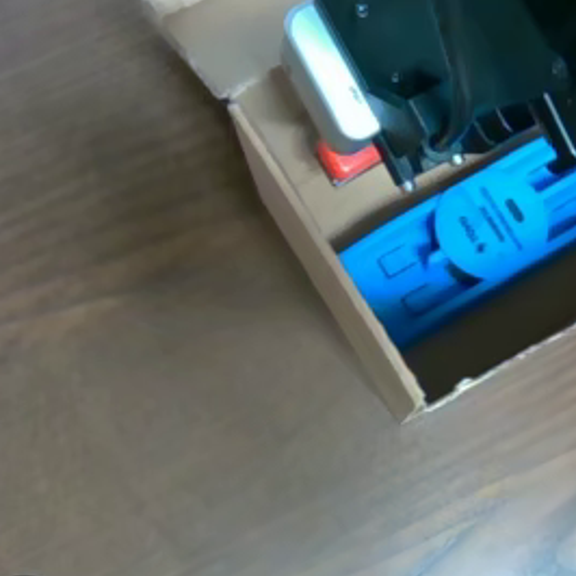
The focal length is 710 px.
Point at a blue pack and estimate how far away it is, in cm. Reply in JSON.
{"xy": [483, 230], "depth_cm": 32.9}
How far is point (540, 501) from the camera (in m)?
0.342
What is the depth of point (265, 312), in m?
0.351
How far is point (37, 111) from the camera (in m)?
0.363
